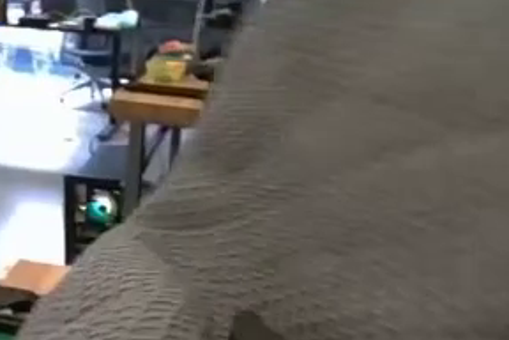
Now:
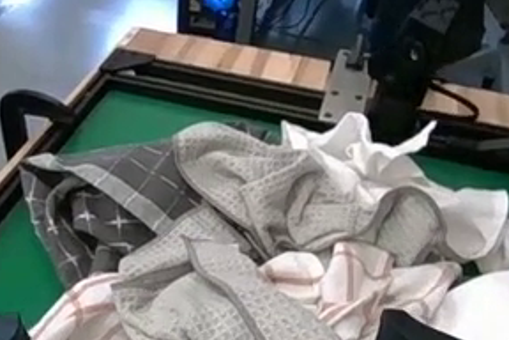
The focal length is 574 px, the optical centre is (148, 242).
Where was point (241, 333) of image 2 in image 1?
out of view
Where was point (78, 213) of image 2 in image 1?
out of view
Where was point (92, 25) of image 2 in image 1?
out of view
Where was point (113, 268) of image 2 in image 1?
out of view
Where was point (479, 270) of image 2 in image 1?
out of view
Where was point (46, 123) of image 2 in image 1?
out of view
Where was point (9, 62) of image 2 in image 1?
out of view
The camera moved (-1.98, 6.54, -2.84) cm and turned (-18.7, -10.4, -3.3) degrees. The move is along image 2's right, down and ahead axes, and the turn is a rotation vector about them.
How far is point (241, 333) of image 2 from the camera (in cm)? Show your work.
Match in image 1: out of view, so can't triangulate
Depth: about 37.7 cm
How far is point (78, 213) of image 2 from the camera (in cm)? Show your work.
Match in image 1: out of view, so can't triangulate
Depth: about 53.6 cm
